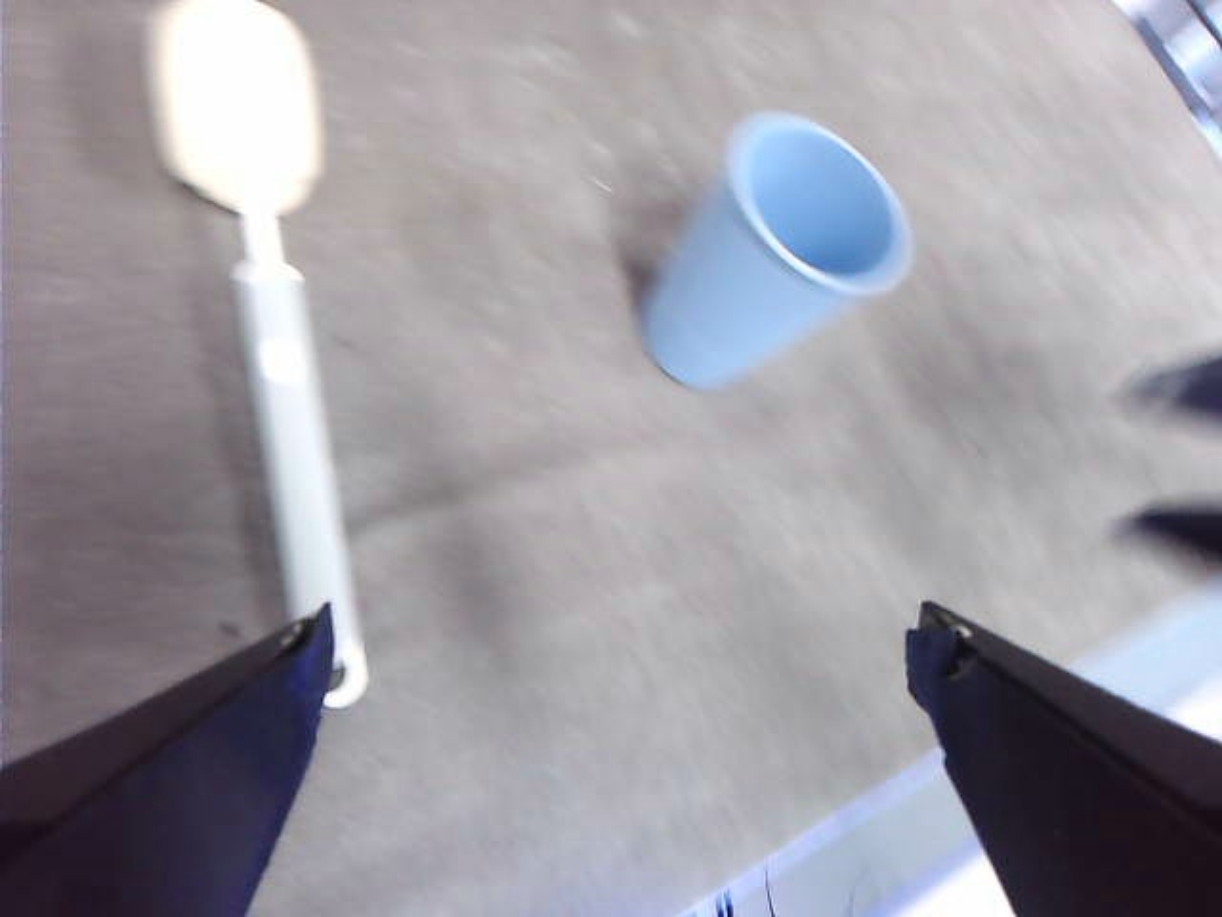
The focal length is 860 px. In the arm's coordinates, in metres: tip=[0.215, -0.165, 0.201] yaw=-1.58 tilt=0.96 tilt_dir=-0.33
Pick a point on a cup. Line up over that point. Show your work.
Cup: pixel (764, 256)
Going straight down, the gripper lands at: (386, 814)
Offset right in the picture ~ 0.098 m
Offset up in the picture ~ 0.193 m
Picture right, in the arm's axes = (cos(yaw), sin(yaw)) = (cos(-1.58), sin(-1.58)) = (-0.009, -1.000)
Picture up, in the arm's axes = (-sin(yaw), cos(yaw)) = (1.000, -0.009)
Move = offset right * picture right + offset up * picture up = 0.098 * (-0.009, -1.000) + 0.193 * (1.000, -0.009) = (0.192, -0.100) m
Goal = tip + move = (0.215, -0.165) + (0.192, -0.100) = (0.407, -0.265) m
Length of the move = sqrt(0.192**2 + (-0.100)**2) = 0.216 m
Lined up before moving (within 0.02 m)? 0.216 >= 0.02, so no
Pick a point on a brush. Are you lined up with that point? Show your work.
Brush: pixel (287, 438)
Going straight down, the gripper lands at: (386, 814)
Offset right in the picture ~ -0.055 m
Offset up in the picture ~ 0.118 m
Picture right, in the arm's axes = (cos(yaw), sin(yaw)) = (cos(-1.58), sin(-1.58)) = (-0.009, -1.000)
Picture up, in the arm's axes = (-sin(yaw), cos(yaw)) = (1.000, -0.009)
Move = offset right * picture right + offset up * picture up = -0.055 * (-0.009, -1.000) + 0.118 * (1.000, -0.009) = (0.118, 0.054) m
Goal = tip + move = (0.215, -0.165) + (0.118, 0.054) = (0.333, -0.111) m
Length of the move = sqrt(0.118**2 + 0.054**2) = 0.130 m
Lined up (within 0.02 m)? 0.130 >= 0.02, so no
